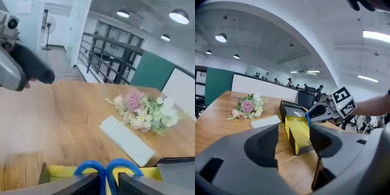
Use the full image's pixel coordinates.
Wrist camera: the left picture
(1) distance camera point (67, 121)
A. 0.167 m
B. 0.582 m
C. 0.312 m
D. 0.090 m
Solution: C
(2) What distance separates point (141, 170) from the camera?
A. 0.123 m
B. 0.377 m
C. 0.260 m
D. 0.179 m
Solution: D
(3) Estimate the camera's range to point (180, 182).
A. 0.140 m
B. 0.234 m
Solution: A
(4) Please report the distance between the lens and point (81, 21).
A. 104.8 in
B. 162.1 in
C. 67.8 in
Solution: A
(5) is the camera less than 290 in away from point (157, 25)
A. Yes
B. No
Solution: A
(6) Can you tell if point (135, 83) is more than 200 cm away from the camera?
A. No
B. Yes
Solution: A
